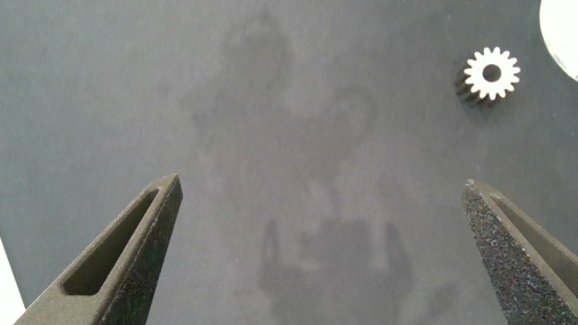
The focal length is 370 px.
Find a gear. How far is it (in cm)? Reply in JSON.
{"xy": [488, 80], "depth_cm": 30.3}
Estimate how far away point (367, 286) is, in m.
0.326
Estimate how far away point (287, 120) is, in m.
0.333
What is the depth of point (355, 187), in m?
0.327
